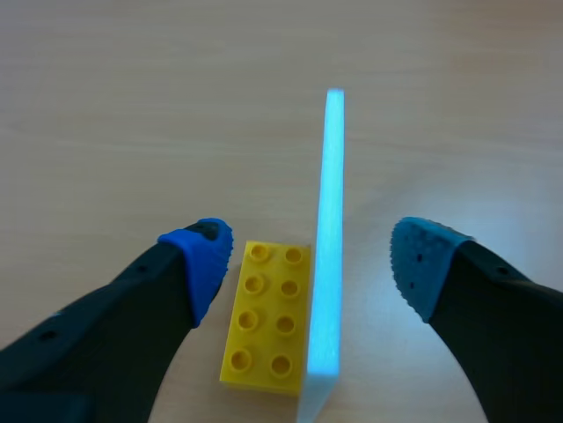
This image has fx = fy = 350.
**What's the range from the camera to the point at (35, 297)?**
17.6 cm

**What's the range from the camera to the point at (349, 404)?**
15.1 cm

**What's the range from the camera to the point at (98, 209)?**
20.7 cm

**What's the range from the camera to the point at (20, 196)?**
21.1 cm

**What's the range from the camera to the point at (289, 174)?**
22.4 cm

